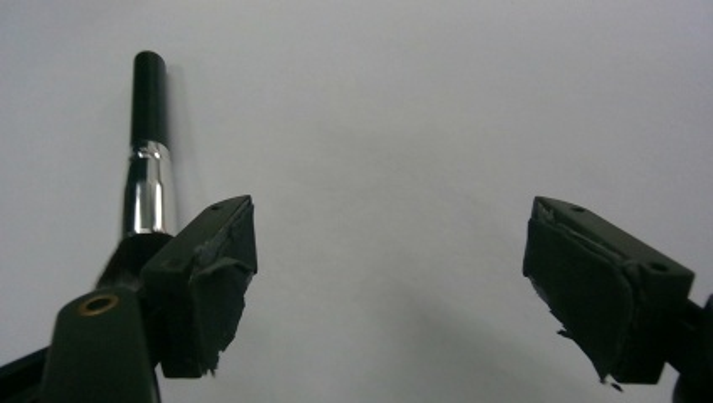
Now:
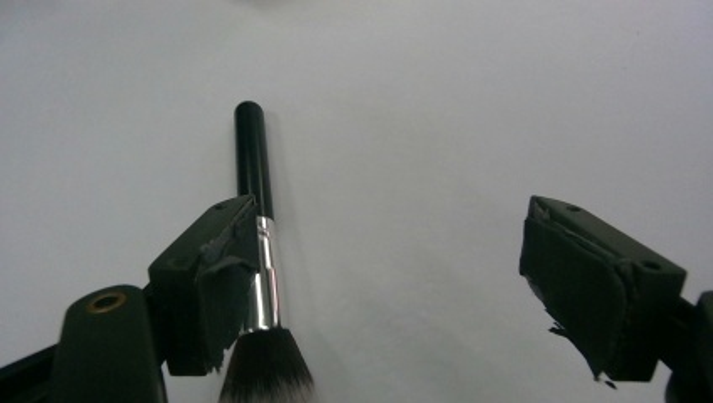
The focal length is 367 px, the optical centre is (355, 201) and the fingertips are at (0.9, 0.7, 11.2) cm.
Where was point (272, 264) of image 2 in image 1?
[159, 181]
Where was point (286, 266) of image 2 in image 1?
[182, 191]
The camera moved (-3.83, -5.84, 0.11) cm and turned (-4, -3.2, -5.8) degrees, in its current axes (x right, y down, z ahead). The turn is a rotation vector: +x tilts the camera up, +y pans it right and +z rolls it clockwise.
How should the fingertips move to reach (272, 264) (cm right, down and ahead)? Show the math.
In image 1: (159, 181)
Lens distortion: small
Without the rotation = (159, 181) rotated by (4, 3.2, 5.8) degrees = (187, 138)
Shift in y = 138 - 264 = -126 px
Pixels from centre = 138 - 201 = -63 px
Depth = (focal length * move down - pixels from centre * move ahead) / shift = (367 * (-5.84) - (-63) * 0.11) / (-126) = (-2143.28 - (-6.93)) / (-126) = -2136.35 / (-126) = 17.0 cm
Right of the camera = (x - centre x) * depth / focal length = (272 - 355) * 17.0 / 367 = -3.8 cm
Down from the camera = (y - centre y) * depth / focal length = (264 - 201) * 17.0 / 367 = 2.9 cm
Offset = (right, down, depth) - fingertips = (-3.8, 2.9, 17.0) - (0.9, 0.7, 11.2) = (-4.7, 2.2, 5.8) cm
Would closing now pinch that exact spot? no
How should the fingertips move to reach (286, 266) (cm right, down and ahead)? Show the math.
In image 1: (182, 191)
Lens distortion: small
Without the rotation = (182, 191) rotated by (4, 3.2, 5.8) degrees = (209, 150)
Shift in y = 150 - 266 = -116 px
Pixels from centre = 150 - 201 = -51 px
Depth = (focal length * move down - pixels from centre * move ahead) / shift = (367 * (-5.84) - (-51) * 0.11) / (-116) = (-2143.28 - (-5.61)) / (-116) = -2137.67 / (-116) = 18.4 cm
Right of the camera = (x - centre x) * depth / focal length = (286 - 355) * 18.4 / 367 = -3.5 cm
Down from the camera = (y - centre y) * depth / focal length = (266 - 201) * 18.4 / 367 = 3.3 cm
Offset = (right, down, depth) - fingertips = (-3.5, 3.3, 18.4) - (0.9, 0.7, 11.2) = (-4.4, 2.6, 7.2) cm
Would closing now pinch that exact spot? no
